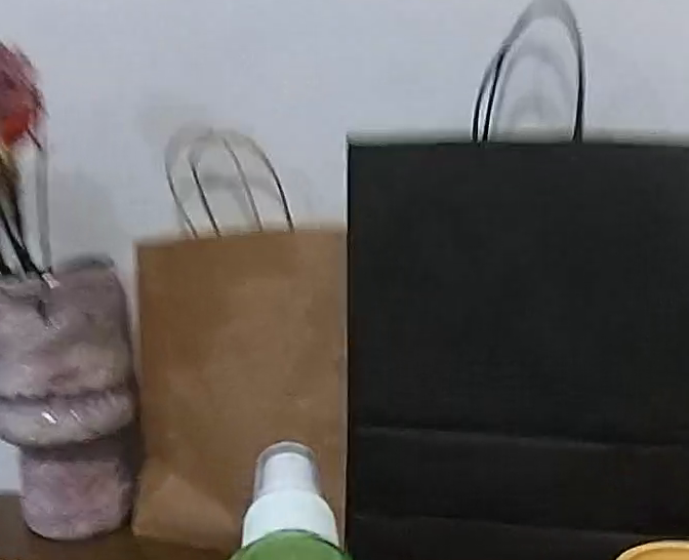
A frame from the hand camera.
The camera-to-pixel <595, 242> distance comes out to 18.5 in.
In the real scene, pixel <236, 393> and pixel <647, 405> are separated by 12.5 in, point to point.
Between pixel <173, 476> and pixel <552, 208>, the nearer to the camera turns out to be pixel <552, 208>.
